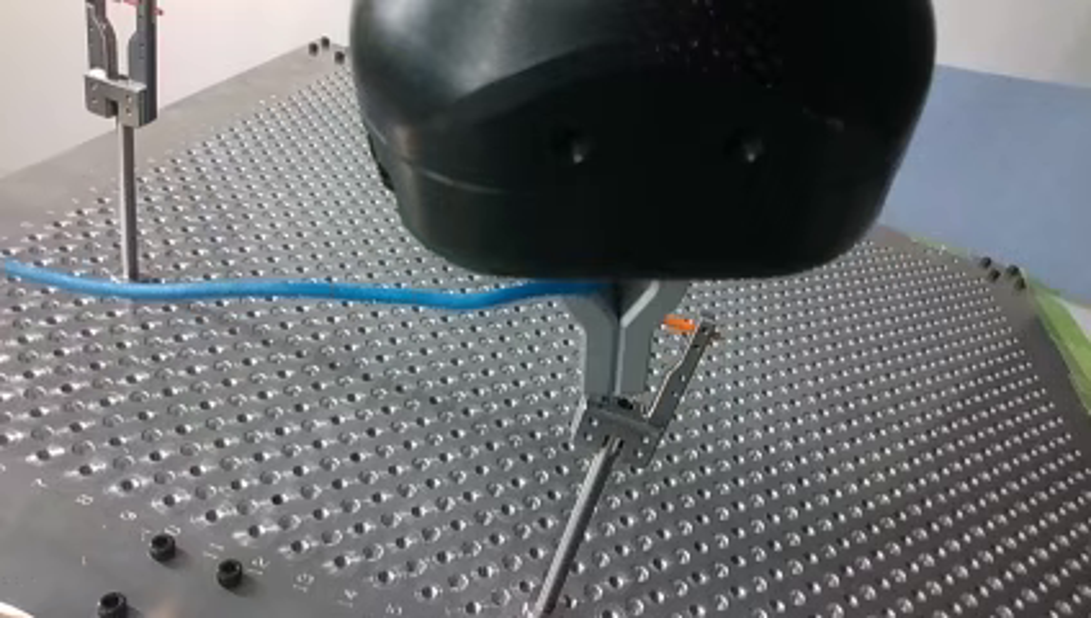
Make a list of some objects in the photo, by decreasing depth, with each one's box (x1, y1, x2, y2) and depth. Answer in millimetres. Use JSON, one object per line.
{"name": "black bolt", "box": [149, 533, 178, 561], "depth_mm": 327}
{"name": "black bolt", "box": [216, 559, 244, 590], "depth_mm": 325}

